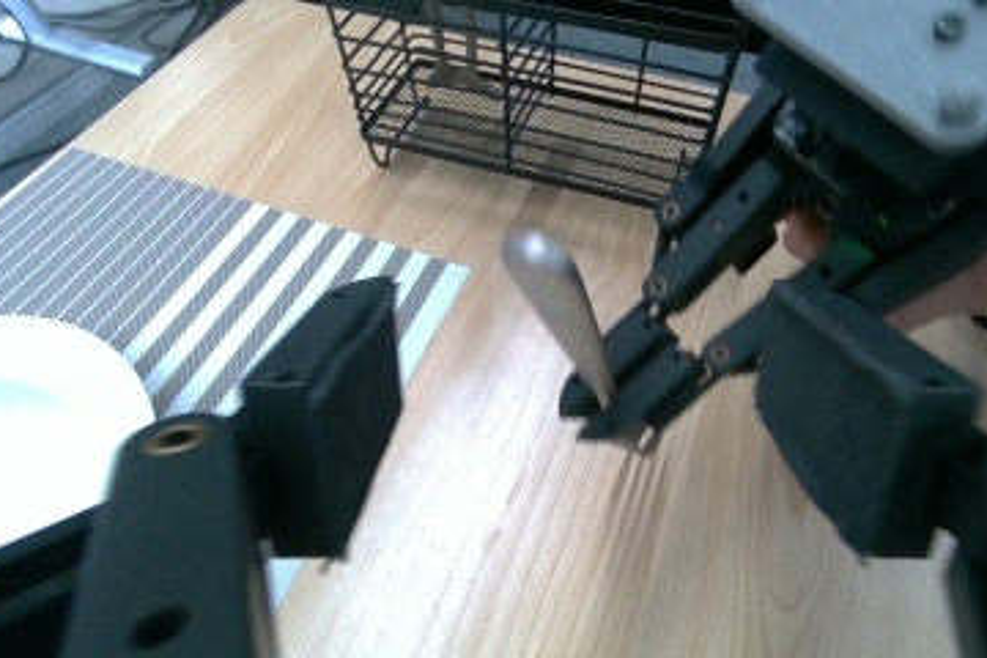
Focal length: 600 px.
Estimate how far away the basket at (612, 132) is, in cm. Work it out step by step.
True span ≈ 25.5 cm
Edges: (355, 102), (722, 102)
Span in pixels = 722 − 355 = 367 px
Distance from the camera = focal length × true span / span in pixels = 600 × 25.5 / 367 = 41.7 cm
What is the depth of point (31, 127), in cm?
136.8
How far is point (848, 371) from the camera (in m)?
0.079
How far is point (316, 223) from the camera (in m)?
0.359
